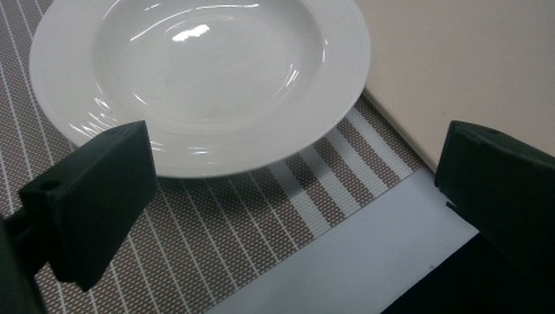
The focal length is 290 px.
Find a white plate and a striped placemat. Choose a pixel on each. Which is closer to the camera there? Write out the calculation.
White plate: at (195, 79), depth ≈ 20.2 cm
Striped placemat: at (215, 241), depth ≈ 15.7 cm
Compare the depths: 15.7 < 20.2
Closer to the camera: striped placemat
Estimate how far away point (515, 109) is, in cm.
21.0
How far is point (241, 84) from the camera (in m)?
0.203
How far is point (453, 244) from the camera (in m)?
0.166
